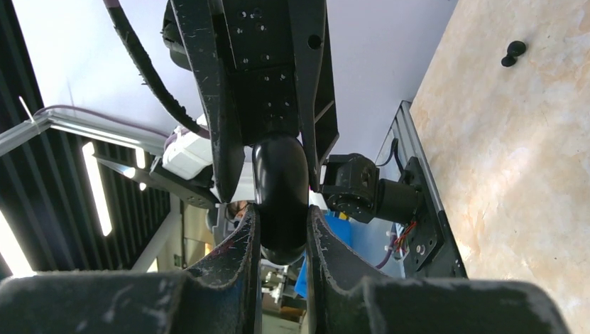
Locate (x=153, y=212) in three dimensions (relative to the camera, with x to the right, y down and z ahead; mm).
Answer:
(-2017, 655, 4377)

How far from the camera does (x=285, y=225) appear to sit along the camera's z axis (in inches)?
5.10

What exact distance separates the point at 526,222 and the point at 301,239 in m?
0.233

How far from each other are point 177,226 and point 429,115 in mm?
4550

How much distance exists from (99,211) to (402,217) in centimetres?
357.1

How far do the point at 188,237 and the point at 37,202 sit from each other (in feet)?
7.556

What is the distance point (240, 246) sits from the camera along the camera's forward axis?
3.77 inches

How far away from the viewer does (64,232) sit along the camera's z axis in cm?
281.8

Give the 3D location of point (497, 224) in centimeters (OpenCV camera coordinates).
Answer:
(19.7, 5.6, 29.5)

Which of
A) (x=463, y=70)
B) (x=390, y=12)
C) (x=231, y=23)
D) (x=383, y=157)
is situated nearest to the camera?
(x=231, y=23)

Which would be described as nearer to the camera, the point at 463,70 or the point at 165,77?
the point at 463,70

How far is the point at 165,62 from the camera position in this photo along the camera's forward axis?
0.737 metres

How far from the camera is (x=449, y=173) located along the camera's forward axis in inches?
16.15

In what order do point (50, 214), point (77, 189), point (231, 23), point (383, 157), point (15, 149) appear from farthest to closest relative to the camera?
1. point (77, 189)
2. point (50, 214)
3. point (15, 149)
4. point (383, 157)
5. point (231, 23)

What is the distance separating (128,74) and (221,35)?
2.345 ft

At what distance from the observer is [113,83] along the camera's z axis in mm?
793

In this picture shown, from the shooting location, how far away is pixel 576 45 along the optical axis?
25.2 cm

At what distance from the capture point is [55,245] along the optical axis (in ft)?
8.938

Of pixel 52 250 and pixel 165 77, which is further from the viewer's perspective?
pixel 52 250

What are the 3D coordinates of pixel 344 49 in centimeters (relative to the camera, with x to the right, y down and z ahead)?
(10.6, -24.9, 65.1)

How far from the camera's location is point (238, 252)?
3.61 inches

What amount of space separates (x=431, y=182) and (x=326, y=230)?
0.399 metres

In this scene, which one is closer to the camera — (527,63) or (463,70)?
(527,63)
